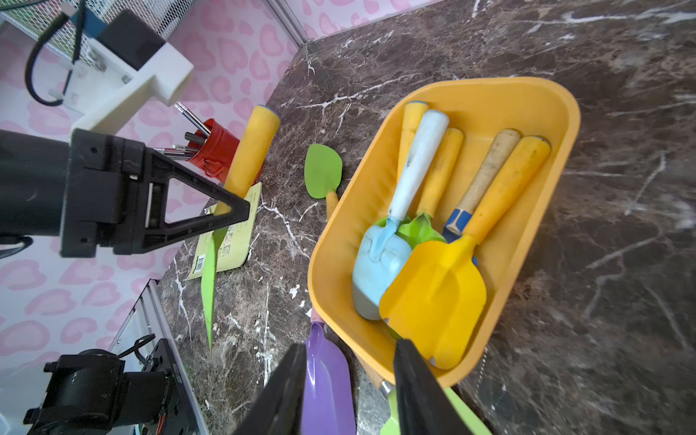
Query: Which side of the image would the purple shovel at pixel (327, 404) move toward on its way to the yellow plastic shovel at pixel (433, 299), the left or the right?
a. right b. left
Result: a
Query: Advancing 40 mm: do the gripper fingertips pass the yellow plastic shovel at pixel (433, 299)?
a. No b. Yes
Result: a
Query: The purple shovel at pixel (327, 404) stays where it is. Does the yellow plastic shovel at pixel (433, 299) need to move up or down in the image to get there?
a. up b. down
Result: b
